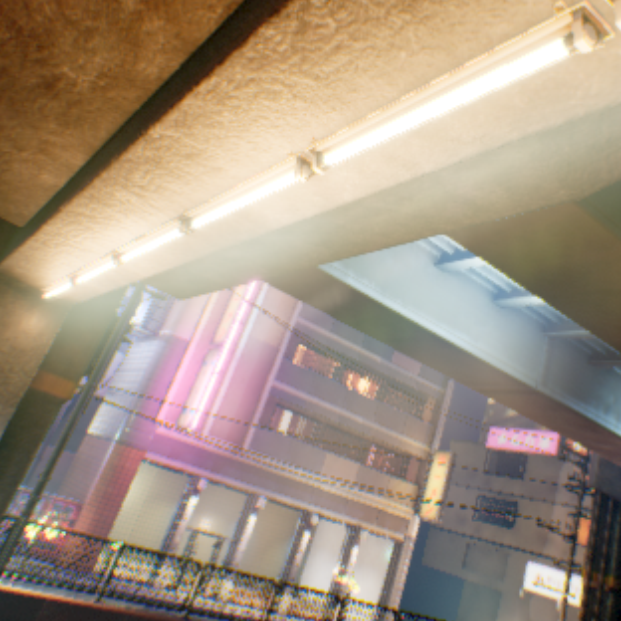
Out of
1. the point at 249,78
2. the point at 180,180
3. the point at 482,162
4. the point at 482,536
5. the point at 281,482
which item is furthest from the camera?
the point at 482,536

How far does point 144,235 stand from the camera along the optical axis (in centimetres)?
772

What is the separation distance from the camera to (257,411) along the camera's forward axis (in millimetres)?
29696

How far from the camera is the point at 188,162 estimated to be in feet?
18.0

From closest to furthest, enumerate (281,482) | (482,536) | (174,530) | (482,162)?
(482,162) → (174,530) → (281,482) → (482,536)

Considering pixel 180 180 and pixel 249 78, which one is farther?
pixel 180 180

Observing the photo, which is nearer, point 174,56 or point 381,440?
point 174,56

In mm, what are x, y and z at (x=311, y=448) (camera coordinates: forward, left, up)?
(31071, -292, -6219)

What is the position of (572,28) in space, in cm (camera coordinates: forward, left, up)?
(254, -115, 124)

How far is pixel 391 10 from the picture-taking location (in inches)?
117

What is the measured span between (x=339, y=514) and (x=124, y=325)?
18.1 meters

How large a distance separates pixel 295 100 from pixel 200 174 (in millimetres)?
1807

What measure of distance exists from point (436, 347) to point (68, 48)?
9.54 metres

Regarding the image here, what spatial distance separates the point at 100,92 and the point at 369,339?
1088 inches

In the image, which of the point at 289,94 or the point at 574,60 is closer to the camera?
the point at 574,60

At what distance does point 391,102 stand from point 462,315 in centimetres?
967

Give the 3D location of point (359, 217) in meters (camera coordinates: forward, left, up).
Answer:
(6.80, -0.55, 1.02)

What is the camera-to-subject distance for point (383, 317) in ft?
41.5

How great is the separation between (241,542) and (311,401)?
6.49 m

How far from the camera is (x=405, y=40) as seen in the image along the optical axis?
314cm

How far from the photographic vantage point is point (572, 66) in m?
2.86

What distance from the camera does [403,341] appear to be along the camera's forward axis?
1376 cm

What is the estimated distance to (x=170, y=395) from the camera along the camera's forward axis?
27.8 metres
